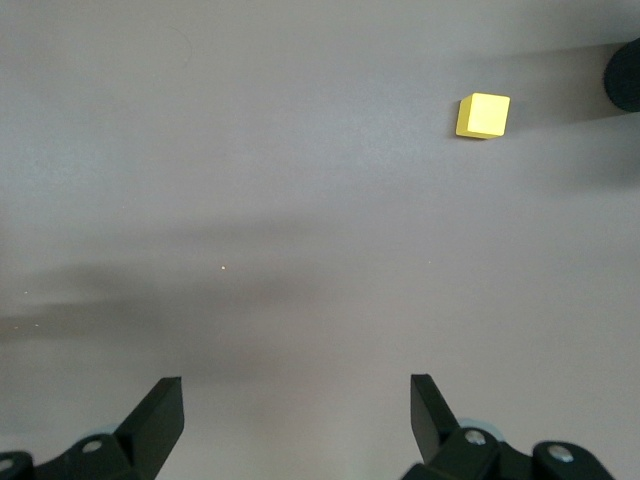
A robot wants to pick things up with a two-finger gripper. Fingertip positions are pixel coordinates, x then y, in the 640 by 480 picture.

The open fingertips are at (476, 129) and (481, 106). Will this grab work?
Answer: No

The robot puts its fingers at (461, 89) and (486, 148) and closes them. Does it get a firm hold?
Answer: Yes

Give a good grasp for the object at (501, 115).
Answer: [[474, 147], [483, 88]]

